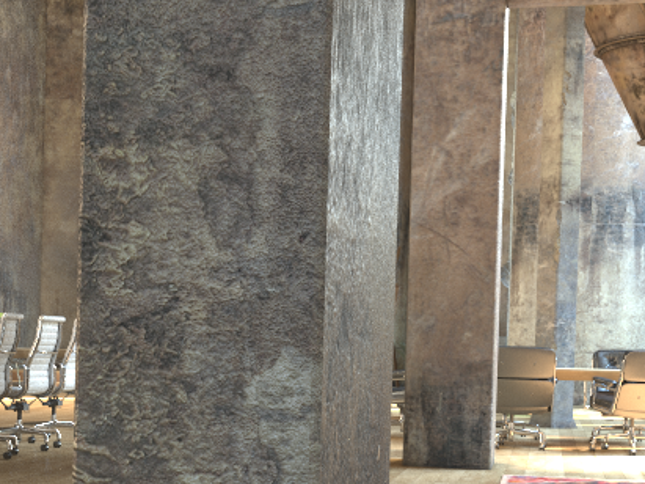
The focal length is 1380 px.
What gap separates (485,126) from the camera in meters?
10.1

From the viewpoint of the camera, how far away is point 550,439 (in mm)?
13721

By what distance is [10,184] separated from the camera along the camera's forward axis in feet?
76.7

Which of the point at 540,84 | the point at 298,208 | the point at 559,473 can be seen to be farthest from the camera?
the point at 540,84

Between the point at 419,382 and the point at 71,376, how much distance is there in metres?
3.02

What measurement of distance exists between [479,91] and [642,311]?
45.1ft

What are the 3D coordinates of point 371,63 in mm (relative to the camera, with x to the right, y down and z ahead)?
(95, -363, 2931)

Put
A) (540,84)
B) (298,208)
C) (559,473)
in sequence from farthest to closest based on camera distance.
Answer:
(540,84)
(559,473)
(298,208)

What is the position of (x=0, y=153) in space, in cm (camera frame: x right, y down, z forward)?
(-540, -150, 2297)

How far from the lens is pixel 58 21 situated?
25.3 metres

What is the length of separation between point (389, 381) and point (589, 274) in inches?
792

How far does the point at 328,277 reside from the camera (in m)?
2.42

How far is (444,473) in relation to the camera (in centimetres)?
945

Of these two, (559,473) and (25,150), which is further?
(25,150)

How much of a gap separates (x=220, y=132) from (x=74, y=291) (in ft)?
75.7

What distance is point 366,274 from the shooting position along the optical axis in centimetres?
292

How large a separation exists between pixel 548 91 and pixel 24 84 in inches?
435

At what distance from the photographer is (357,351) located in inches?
110

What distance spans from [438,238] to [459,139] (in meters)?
0.71

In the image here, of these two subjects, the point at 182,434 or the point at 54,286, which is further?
the point at 54,286

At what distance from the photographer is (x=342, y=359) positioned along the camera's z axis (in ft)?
8.55

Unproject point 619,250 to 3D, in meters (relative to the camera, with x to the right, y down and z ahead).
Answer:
(4.72, 0.18, 23.08)

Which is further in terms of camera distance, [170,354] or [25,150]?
[25,150]
